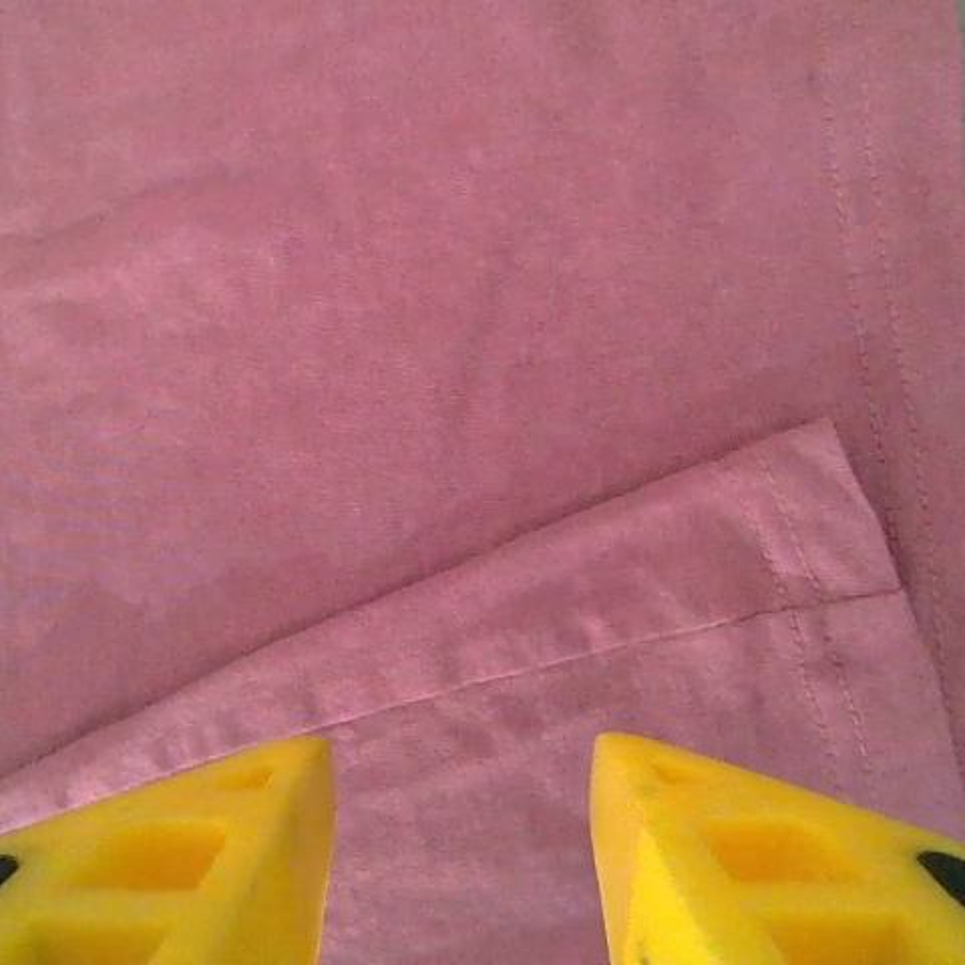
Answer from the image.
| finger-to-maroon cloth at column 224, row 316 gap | 13.2 cm |
